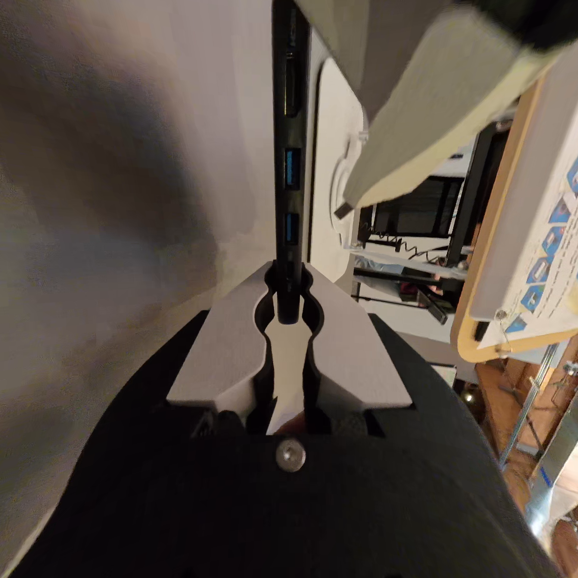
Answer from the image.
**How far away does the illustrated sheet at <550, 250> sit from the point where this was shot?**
It's roughly 229 millimeters from the lens.

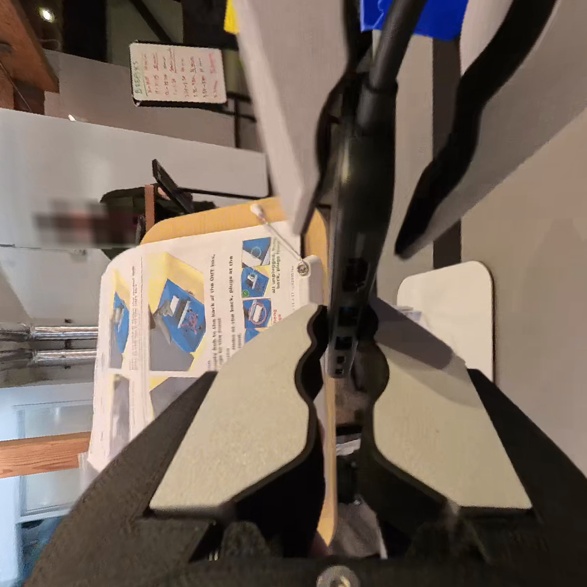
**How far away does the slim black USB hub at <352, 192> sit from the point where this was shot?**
It's roughly 73 millimeters from the lens.

